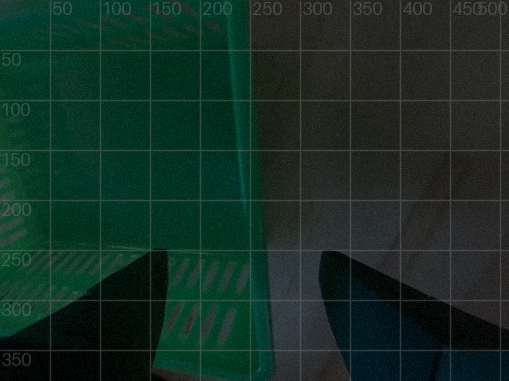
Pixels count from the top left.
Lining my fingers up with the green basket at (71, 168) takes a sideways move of 80 mm to the left.
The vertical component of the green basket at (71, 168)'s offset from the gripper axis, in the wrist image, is 13 mm up.
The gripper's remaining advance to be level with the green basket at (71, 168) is 71 mm.
